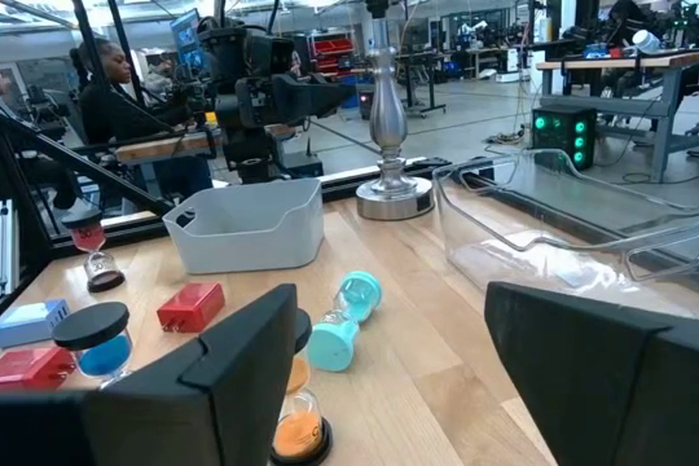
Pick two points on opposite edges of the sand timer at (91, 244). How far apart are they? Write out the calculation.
Physical span ~ 10.8 cm
Endpoints: (79, 212), (109, 288)
Span in the image = sqrt((109 - 79)**2 + (288 - 212)**2) = 82 px
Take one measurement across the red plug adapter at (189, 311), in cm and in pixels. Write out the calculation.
Physical span ~ 7.0 cm
Endpoints: (167, 331), (219, 285)
Span in the image = sqrt((219 - 167)**2 + (331 - 285)**2) = 69 px
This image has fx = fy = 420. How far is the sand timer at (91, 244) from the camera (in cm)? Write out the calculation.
Distance from the camera = focal length * physical span / span in the image = 420 * 10.8 / 82 = 55.3 cm
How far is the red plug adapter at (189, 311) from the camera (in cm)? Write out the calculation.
Distance from the camera = focal length * physical span / span in the image = 420 * 7.0 / 69 = 42.6 cm
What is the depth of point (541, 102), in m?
3.603
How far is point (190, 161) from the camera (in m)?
1.826
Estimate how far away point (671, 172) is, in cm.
303.2
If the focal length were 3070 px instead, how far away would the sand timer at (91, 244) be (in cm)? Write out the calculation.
Distance from the camera = focal length * physical span / span in the image = 3070 * 10.8 / 82 = 404.3 cm
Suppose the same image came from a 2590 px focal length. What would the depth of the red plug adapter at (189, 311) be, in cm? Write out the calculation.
Distance from the camera = focal length * physical span / span in the image = 2590 * 7.0 / 69 = 262.8 cm
